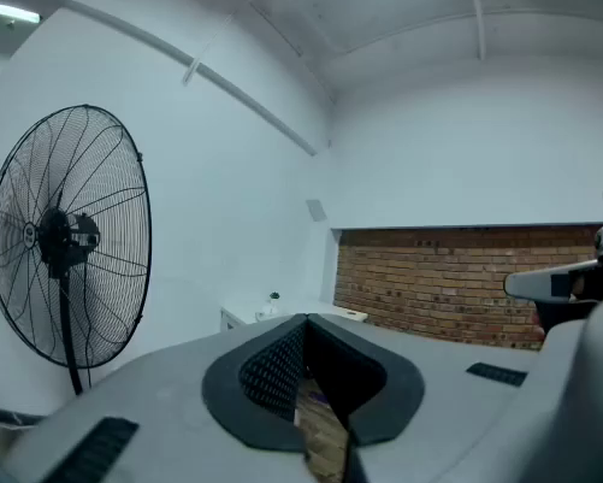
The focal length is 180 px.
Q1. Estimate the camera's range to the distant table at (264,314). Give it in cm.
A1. 90.2 centimeters

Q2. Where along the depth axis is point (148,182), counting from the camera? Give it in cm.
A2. 67.6 centimeters

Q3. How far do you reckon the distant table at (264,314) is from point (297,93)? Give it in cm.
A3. 176.8 centimeters

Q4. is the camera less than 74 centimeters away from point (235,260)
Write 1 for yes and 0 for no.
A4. 0

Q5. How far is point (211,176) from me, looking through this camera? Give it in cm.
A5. 92.4 centimeters

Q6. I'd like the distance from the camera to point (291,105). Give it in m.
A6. 1.291 meters

